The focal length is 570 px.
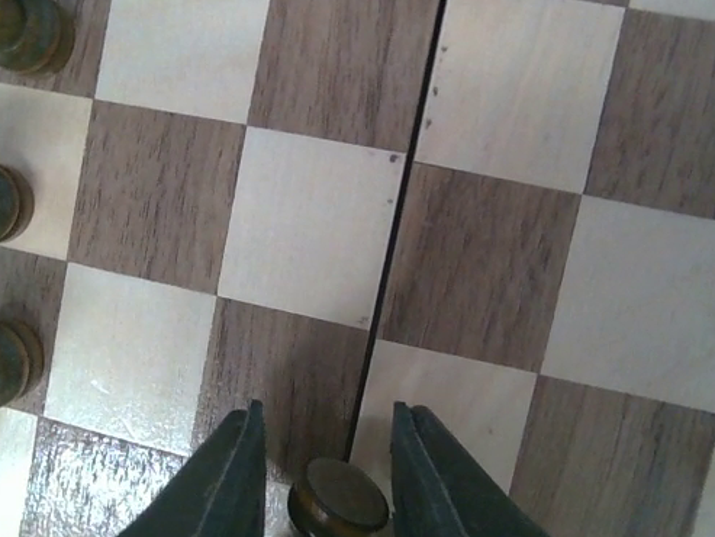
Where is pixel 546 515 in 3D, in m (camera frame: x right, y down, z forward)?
(0.032, 0.042, 0.100)

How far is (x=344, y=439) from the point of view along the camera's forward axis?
0.330 feet

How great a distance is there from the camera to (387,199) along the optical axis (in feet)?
0.316

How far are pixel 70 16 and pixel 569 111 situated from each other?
0.292 feet

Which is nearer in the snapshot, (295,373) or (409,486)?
(409,486)

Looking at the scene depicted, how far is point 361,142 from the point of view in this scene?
9.6cm

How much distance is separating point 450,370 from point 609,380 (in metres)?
0.026

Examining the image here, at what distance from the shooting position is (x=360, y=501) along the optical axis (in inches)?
3.54

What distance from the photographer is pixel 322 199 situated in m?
0.097

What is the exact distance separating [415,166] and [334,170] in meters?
0.014

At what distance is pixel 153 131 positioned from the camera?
0.098 metres

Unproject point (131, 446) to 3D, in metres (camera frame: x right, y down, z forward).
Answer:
(-0.042, 0.033, 0.103)

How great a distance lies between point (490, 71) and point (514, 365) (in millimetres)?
49

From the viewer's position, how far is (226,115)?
0.317 feet

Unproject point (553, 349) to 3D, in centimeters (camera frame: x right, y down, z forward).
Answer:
(3.2, 1.3, 9.7)

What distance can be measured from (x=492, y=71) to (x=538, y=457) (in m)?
0.065

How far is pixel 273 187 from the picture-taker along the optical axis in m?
0.097

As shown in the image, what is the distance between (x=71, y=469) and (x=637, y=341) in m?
0.103

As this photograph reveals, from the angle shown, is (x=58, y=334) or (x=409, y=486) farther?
(x=58, y=334)

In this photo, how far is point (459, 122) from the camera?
0.095m
